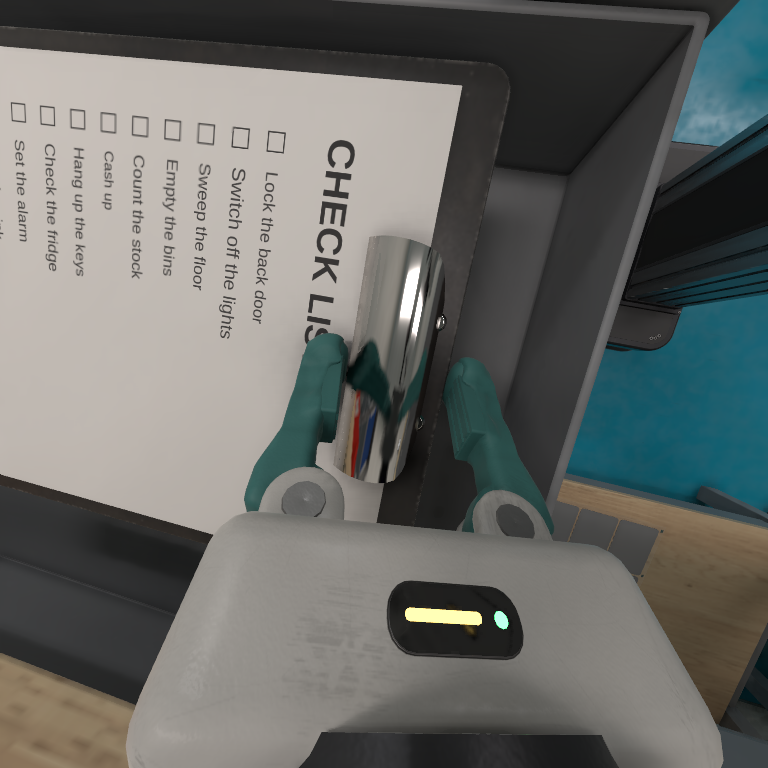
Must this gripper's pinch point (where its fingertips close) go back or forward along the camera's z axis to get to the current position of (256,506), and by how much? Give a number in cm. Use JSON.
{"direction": "back", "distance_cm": 5.9}

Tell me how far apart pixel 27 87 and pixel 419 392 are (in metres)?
0.218

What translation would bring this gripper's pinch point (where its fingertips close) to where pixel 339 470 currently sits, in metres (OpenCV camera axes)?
(-0.027, 0.047, 0.011)

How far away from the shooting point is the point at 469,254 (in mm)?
112

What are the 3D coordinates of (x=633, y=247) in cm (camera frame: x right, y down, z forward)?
(9.2, -5.0, 10.5)

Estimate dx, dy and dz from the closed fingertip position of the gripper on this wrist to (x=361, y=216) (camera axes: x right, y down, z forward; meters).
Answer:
(-0.015, -0.061, -0.008)

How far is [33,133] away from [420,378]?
0.676 feet

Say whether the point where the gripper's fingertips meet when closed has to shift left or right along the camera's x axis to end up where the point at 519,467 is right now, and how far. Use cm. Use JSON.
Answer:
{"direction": "right", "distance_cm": 3.4}

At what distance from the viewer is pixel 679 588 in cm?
66.5

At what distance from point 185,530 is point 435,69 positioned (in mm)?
236

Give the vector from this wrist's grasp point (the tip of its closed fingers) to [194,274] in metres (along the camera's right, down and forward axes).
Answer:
(-0.091, -0.043, 0.006)

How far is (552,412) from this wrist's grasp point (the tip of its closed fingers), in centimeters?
7.7

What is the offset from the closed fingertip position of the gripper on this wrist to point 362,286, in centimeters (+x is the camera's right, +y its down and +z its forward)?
(-1.5, -3.4, -0.6)

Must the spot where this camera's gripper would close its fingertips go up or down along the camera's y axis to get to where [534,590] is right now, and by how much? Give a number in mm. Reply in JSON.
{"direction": "down", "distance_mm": 38}

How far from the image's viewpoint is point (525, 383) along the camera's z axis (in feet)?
0.573

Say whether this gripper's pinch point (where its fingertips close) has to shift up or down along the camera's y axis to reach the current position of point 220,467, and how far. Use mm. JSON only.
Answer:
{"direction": "down", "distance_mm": 48}

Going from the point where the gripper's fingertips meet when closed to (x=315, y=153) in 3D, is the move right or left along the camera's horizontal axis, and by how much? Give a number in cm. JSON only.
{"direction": "left", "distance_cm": 3.3}

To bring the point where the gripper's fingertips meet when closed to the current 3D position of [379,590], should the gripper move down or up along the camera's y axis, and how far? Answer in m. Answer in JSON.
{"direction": "down", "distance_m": 0.035}

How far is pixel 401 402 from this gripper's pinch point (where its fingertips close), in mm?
18

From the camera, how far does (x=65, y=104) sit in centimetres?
12.4
